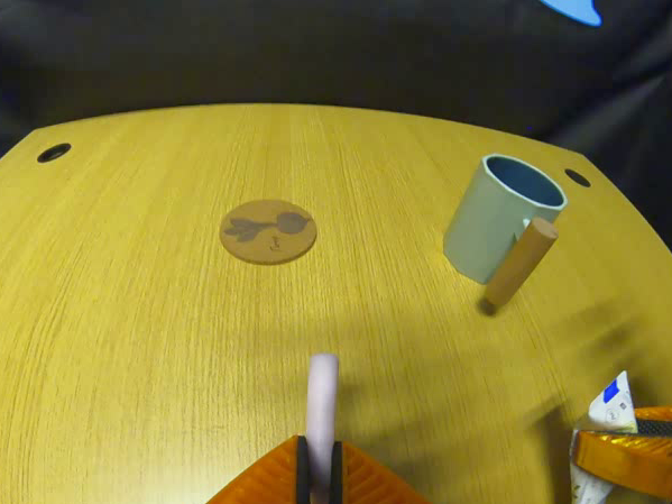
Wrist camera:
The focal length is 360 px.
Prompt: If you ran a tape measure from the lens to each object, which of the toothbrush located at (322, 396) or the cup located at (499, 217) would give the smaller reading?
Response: The toothbrush.

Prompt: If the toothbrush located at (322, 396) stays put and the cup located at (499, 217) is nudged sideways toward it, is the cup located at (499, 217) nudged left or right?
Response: Left.

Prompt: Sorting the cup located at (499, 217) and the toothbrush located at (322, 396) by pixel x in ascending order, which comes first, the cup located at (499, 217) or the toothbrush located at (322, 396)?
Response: The toothbrush.

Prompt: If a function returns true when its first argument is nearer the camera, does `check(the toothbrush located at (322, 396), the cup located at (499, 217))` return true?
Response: Yes.

